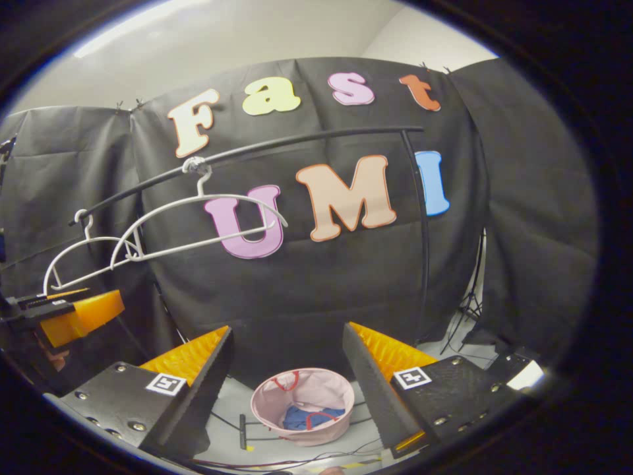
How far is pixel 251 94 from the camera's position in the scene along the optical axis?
678 mm

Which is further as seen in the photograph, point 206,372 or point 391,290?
point 391,290

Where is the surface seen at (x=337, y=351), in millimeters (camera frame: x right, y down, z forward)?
(123, 615, 881)

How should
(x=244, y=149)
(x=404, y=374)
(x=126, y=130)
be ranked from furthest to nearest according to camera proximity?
(x=126, y=130), (x=244, y=149), (x=404, y=374)

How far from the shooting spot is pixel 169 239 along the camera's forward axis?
2.421ft

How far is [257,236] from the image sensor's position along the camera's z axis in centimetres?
80.1

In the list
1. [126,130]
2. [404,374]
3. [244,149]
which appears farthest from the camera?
[126,130]

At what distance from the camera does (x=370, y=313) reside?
86.6 cm

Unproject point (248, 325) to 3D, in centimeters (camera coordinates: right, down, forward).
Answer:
(-28.3, 43.7, 81.2)

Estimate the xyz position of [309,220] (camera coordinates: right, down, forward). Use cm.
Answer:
(-2.5, -7.4, 78.3)

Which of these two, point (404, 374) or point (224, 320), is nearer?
point (404, 374)

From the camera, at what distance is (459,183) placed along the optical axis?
81.3cm

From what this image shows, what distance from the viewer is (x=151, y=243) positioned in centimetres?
71.9

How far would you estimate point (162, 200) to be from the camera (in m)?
0.708

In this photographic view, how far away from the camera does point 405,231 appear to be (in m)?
0.831

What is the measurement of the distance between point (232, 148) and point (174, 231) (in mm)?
462

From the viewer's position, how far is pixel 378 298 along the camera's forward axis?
2.816 ft

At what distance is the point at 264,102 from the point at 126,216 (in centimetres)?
76.4

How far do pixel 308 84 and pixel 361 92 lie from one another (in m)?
0.235

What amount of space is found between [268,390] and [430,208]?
1.068 meters

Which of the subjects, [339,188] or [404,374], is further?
[339,188]

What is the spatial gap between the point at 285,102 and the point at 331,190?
1.558ft

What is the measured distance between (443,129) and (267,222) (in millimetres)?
990
